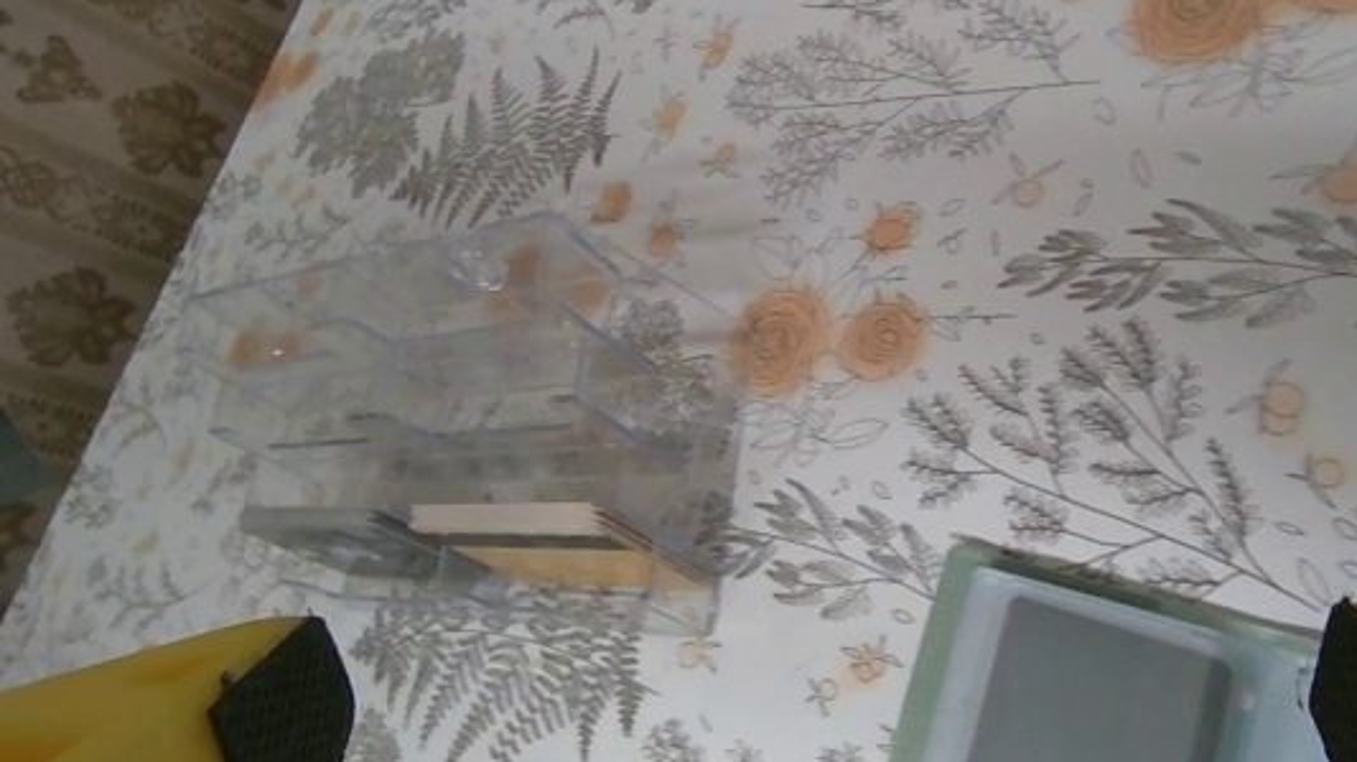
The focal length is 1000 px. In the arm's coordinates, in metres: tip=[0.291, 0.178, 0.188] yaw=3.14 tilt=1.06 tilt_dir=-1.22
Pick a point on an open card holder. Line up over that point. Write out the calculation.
Open card holder: pixel (1096, 742)
Spot straight below the gripper: (1235, 754)
Offset right in the image ≈ -0.030 m
Offset up in the image ≈ 0.004 m
Image right, in the arm's axes = (cos(yaw), sin(yaw)) = (cos(3.14), sin(3.14)) = (-1.000, 0.002)
Image up, in the arm's axes = (-sin(yaw), cos(yaw)) = (-0.002, -1.000)
Move = offset right * image right + offset up * image up = -0.030 * (-1.000, 0.002) + 0.004 * (-0.002, -1.000) = (0.030, -0.004) m
Goal = tip + move = (0.291, 0.178) + (0.030, -0.004) = (0.321, 0.174) m
Length of the move = sqrt(0.030^2 + (-0.004)^2) = 0.030 m
Lined up before the move (within 0.02 m)? 0.030 >= 0.02, so no
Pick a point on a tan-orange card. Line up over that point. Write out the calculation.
Tan-orange card: pixel (576, 567)
Spot straight below the gripper: (1235, 754)
Offset right in the image ≈ -0.187 m
Offset up in the image ≈ 0.065 m
Image right, in the arm's axes = (cos(yaw), sin(yaw)) = (cos(3.14), sin(3.14)) = (-1.000, 0.002)
Image up, in the arm's axes = (-sin(yaw), cos(yaw)) = (-0.002, -1.000)
Move = offset right * image right + offset up * image up = -0.187 * (-1.000, 0.002) + 0.065 * (-0.002, -1.000) = (0.187, -0.065) m
Goal = tip + move = (0.291, 0.178) + (0.187, -0.065) = (0.478, 0.113) m
Length of the move = sqrt(0.187^2 + (-0.065)^2) = 0.198 m
Lined up before the move (within 0.02 m)? 0.198 >= 0.02, so no
